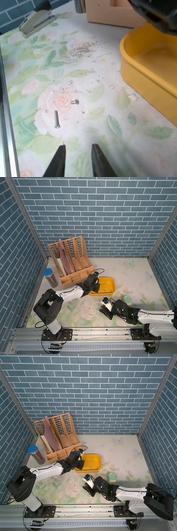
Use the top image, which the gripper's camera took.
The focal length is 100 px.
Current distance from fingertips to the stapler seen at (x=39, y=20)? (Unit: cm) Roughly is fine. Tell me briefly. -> Straight-line range from the fingertips to the stapler seen at (x=39, y=20): 44 centimeters.
